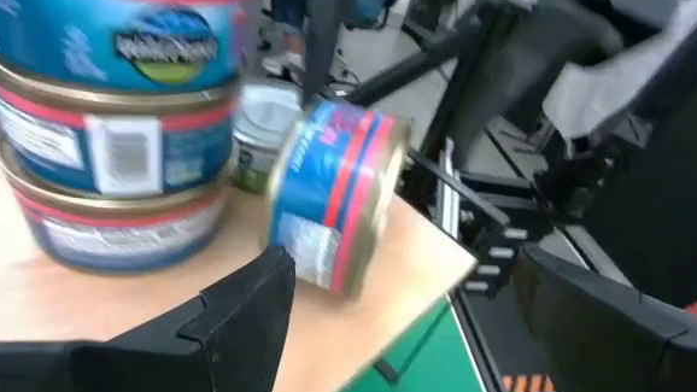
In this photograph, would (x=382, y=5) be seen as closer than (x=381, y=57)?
Yes

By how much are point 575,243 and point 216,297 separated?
2601mm

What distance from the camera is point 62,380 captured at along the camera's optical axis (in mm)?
37

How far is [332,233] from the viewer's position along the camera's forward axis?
152 mm

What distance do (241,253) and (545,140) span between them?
309.8cm

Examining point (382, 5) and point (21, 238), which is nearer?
point (21, 238)

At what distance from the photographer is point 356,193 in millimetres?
148

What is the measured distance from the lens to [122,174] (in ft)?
0.442

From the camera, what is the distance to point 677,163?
68.35 inches

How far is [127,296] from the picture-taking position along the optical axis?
161 millimetres

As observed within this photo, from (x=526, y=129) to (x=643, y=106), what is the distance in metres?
2.844

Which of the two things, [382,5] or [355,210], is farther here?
[382,5]

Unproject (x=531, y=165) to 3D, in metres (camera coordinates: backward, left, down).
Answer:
(-2.700, -1.296, -0.213)

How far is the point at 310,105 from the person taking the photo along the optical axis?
0.562 ft

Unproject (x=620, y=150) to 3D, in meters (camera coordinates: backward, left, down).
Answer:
(-0.480, -0.349, -0.059)

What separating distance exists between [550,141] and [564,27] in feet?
9.910

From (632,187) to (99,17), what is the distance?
2.399 metres

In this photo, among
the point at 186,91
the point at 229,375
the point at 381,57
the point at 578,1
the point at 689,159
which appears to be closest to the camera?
the point at 229,375

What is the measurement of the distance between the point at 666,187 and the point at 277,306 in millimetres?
2268

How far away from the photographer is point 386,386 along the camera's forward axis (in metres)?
0.318

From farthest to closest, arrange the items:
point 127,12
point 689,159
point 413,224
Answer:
point 689,159, point 413,224, point 127,12

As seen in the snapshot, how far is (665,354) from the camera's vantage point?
5.5cm

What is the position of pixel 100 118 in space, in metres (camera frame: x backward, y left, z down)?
(-0.119, 0.074, -0.023)
